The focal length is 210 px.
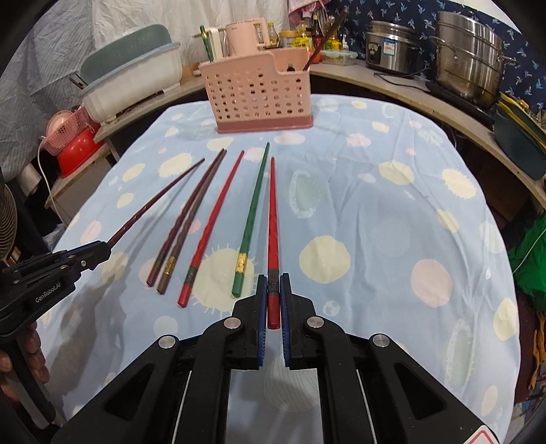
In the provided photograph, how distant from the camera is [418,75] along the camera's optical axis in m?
0.712

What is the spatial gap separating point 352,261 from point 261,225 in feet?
0.316

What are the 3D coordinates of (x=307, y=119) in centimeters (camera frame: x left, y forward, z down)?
(-5.9, 33.2, -19.3)

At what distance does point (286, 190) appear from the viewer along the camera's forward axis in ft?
0.793

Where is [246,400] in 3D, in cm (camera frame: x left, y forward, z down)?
(2.0, 11.4, 12.1)

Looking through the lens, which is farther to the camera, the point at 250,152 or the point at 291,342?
the point at 250,152

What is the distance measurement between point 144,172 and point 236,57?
25.5cm

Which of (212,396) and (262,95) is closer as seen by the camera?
(212,396)

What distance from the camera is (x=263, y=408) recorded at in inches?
4.29

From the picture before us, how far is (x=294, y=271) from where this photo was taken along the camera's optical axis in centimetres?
17.9

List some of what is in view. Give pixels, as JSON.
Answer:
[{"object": "red chopstick", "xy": [272, 219]}]

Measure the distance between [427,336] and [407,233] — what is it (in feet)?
0.338

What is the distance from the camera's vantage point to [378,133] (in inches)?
12.07

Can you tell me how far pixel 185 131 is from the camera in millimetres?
403

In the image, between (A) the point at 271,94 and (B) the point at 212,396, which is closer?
(B) the point at 212,396

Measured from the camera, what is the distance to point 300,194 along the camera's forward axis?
23.5 centimetres

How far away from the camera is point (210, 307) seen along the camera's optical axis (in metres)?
0.166

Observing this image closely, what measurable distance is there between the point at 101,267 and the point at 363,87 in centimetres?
77.9
